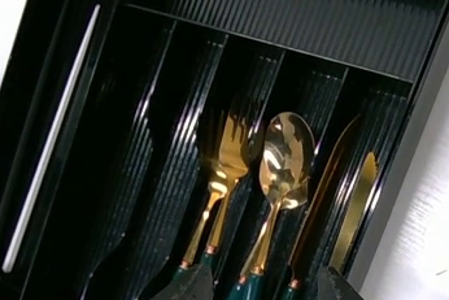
(1) Should the camera pan right to bring the gold blade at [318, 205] to the centre of the shot?
Solution: yes
(2) With the least rotation, the arm should get the gold blade off the edge of the image. Should the camera yaw right or left?
Solution: left
